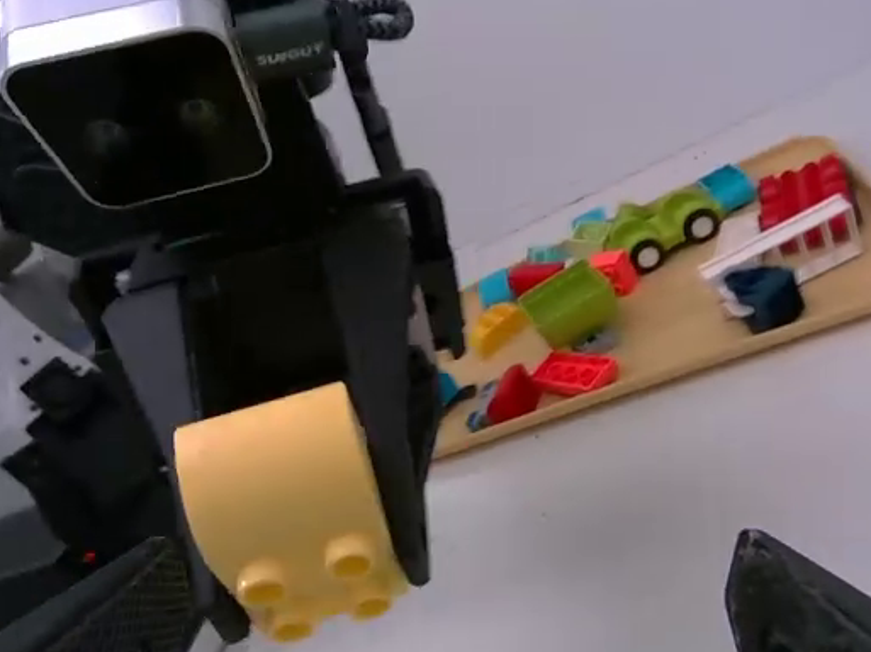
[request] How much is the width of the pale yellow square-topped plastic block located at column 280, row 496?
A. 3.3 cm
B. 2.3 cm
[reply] A. 3.3 cm
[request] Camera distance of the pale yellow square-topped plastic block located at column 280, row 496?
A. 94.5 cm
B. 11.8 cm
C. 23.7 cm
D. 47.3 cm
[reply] B. 11.8 cm
